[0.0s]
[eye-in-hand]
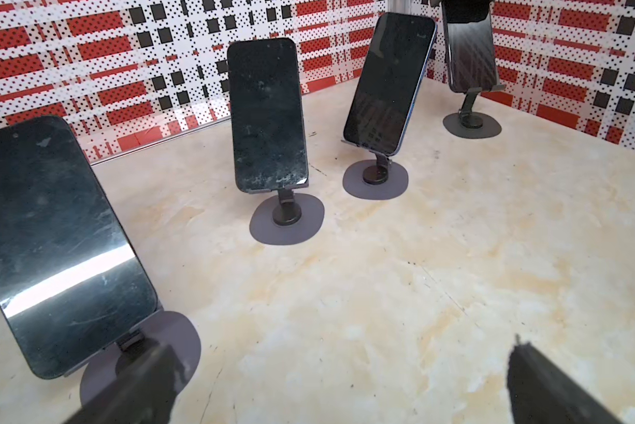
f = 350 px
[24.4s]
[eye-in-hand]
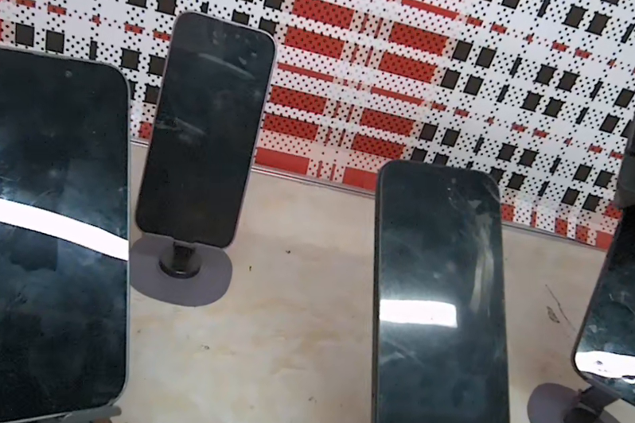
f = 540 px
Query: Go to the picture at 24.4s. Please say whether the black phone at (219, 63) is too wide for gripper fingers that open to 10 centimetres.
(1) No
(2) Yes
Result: 1
